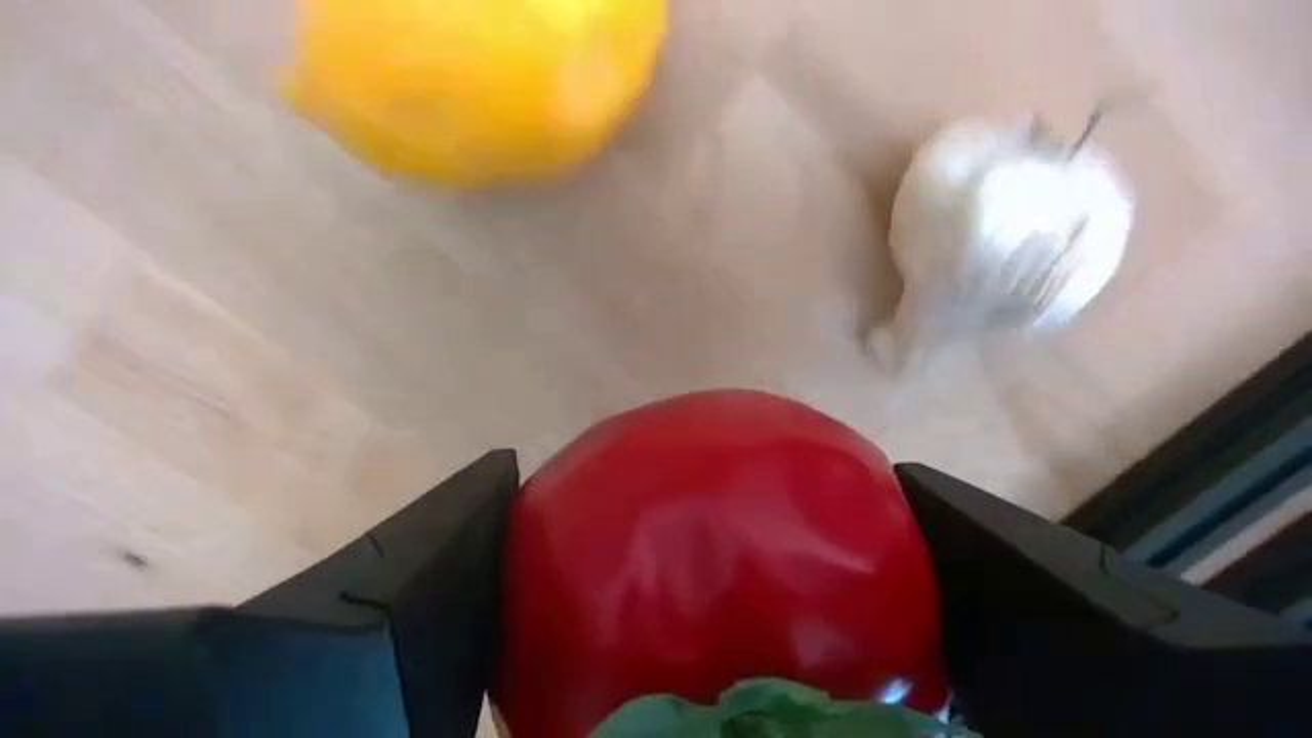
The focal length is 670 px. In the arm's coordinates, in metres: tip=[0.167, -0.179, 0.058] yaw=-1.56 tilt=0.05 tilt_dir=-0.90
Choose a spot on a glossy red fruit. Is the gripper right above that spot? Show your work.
Glossy red fruit: pixel (718, 556)
Where the gripper would land: (725, 485)
Offset right in the picture ≈ -0.005 m
Offset up in the picture ≈ 0.007 m (measured in the arm's xy plane; from this camera angle, the point appears below the landing spot)
Picture right, in the arm's axes = (cos(yaw), sin(yaw)) = (cos(-1.56), sin(-1.56)) = (0.011, -1.000)
Picture up, in the arm's axes = (-sin(yaw), cos(yaw)) = (1.000, 0.011)
Move = offset right × picture right + offset up × picture up = -0.005 × (0.011, -1.000) + 0.007 × (1.000, 0.011) = (0.007, 0.005) m
New position = tip + move = (0.167, -0.179) + (0.007, 0.005) = (0.174, -0.174) m
Length of the move = √(0.007² + 0.005²) = 0.009 m
Lined up (within 0.02 m)? 0.009 < 0.02, so yes
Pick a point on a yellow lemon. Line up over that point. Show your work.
Yellow lemon: pixel (476, 91)
Where the gripper would land: (725, 485)
Offset right in the picture ≈ -0.039 m
Offset up in the picture ≈ 0.060 m
Picture right, in the arm's axes = (cos(yaw), sin(yaw)) = (cos(-1.56), sin(-1.56)) = (0.011, -1.000)
Picture up, in the arm's axes = (-sin(yaw), cos(yaw)) = (1.000, 0.011)
Move = offset right × picture right + offset up × picture up = -0.039 × (0.011, -1.000) + 0.060 × (1.000, 0.011) = (0.060, 0.040) m
New position = tip + move = (0.167, -0.179) + (0.060, 0.040) = (0.227, -0.139) m
Length of the move = √(0.060² + 0.040²) = 0.072 m
Lined up to begin with (within 0.02 m)? 0.072 ≥ 0.02, so no
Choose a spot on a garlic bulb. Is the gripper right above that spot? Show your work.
Garlic bulb: pixel (1013, 203)
Where the gripper would land: (725, 485)
Offset right in the picture ≈ 0.054 m
Offset up in the picture ≈ 0.043 m
Picture right, in the arm's axes = (cos(yaw), sin(yaw)) = (cos(-1.56), sin(-1.56)) = (0.011, -1.000)
Picture up, in the arm's axes = (-sin(yaw), cos(yaw)) = (1.000, 0.011)
Move = offset right × picture right + offset up × picture up = 0.054 × (0.011, -1.000) + 0.043 × (1.000, 0.011) = (0.044, -0.054) m
New position = tip + move = (0.167, -0.179) + (0.044, -0.054) = (0.211, -0.233) m
Length of the move = √(0.044² + (-0.054)²) = 0.070 m
Lined up (within 0.02 m)? 0.070 ≥ 0.02, so no
